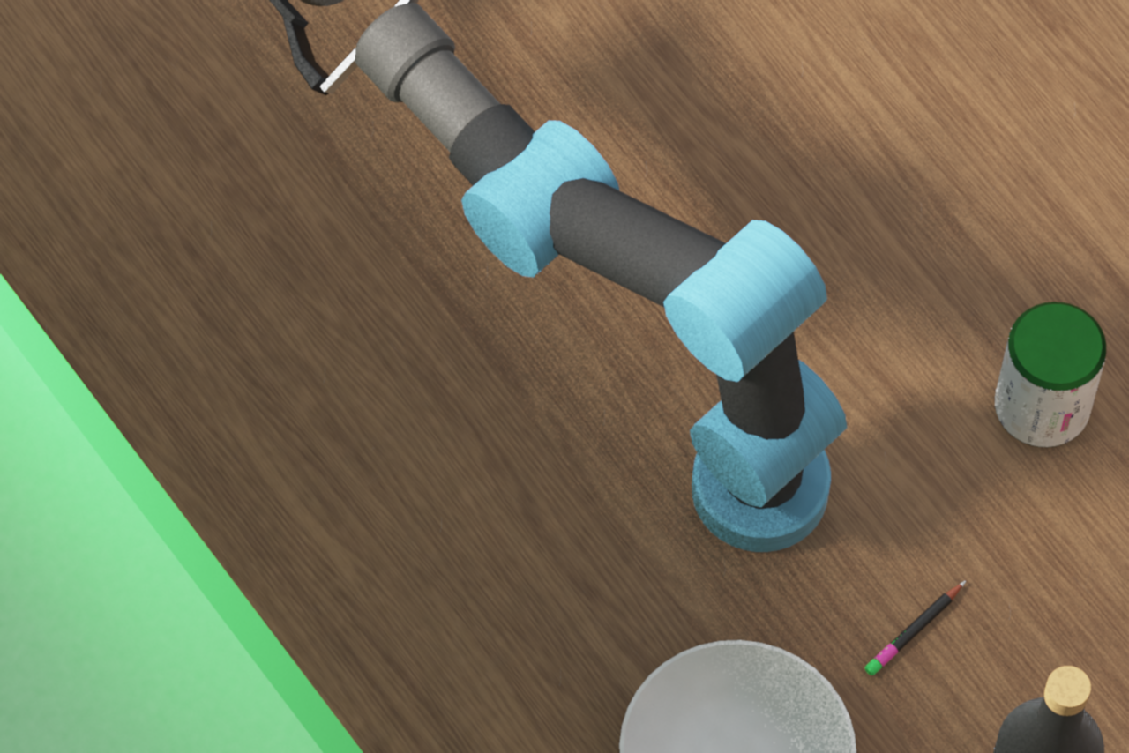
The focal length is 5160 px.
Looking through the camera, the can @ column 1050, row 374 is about 12.6 feet away.
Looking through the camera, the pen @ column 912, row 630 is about 12.7 feet away.
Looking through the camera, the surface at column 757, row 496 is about 12.5 feet away.
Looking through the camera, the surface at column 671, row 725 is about 12.6 feet away.
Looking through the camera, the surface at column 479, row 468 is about 12.9 feet away.
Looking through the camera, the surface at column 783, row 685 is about 12.6 feet away.
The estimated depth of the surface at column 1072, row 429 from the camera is 12.9 feet.
